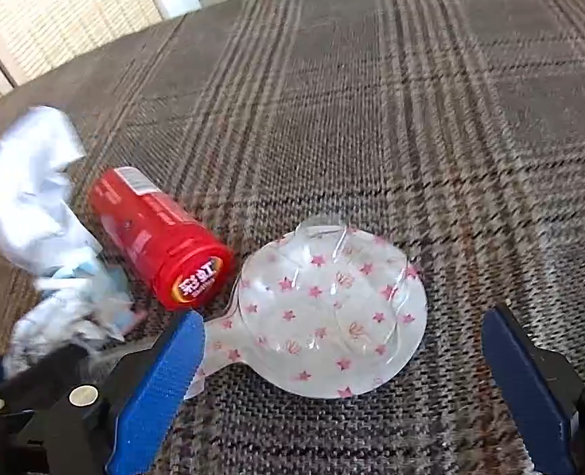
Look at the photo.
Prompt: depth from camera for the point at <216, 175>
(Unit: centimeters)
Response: 21.5 cm

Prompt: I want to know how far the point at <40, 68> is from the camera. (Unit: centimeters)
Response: 66.1 cm

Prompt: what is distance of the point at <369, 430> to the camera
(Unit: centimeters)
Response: 12.3 cm

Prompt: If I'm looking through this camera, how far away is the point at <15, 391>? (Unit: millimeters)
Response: 117 mm

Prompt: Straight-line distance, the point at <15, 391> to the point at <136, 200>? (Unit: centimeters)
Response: 9.9 cm

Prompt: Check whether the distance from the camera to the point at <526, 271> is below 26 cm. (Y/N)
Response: Y

